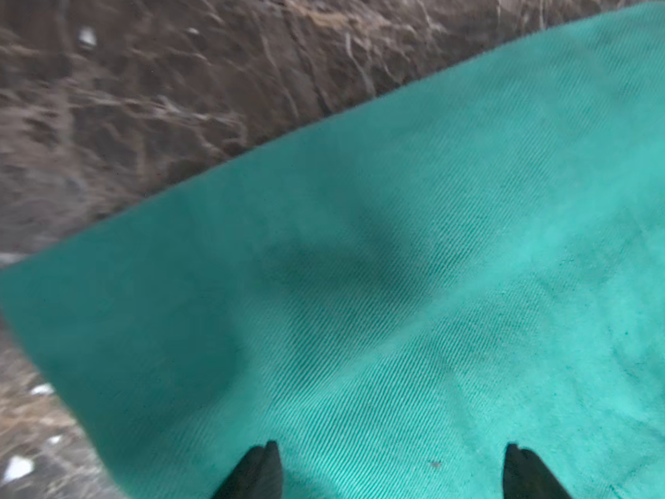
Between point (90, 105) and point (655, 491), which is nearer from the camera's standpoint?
point (90, 105)

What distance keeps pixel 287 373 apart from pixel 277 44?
0.10 meters

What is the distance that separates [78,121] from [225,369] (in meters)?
0.08

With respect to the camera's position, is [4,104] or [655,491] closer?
[4,104]

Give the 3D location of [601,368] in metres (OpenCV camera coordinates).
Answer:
(0.108, 0.045, 0.139)

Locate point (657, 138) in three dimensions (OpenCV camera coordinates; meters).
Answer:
(0.132, -0.042, 0.136)

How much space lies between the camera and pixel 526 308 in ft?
0.43

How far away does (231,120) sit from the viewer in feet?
0.44

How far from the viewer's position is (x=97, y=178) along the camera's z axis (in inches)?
5.10

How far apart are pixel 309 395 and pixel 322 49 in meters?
0.11

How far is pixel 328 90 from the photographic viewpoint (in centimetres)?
13.8

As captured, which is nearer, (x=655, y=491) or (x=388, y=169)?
(x=388, y=169)

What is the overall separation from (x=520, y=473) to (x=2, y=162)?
0.506ft

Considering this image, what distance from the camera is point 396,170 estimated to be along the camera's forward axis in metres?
0.13

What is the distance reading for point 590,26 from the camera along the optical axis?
0.14 m

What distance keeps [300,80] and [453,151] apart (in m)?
0.06

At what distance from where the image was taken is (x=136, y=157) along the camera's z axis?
0.13m

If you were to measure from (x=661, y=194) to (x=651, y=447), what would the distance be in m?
0.10

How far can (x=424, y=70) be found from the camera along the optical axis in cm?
14.3

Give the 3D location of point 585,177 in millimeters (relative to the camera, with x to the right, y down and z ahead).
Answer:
(96, -26, 132)

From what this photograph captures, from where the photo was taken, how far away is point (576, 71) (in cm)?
13.7
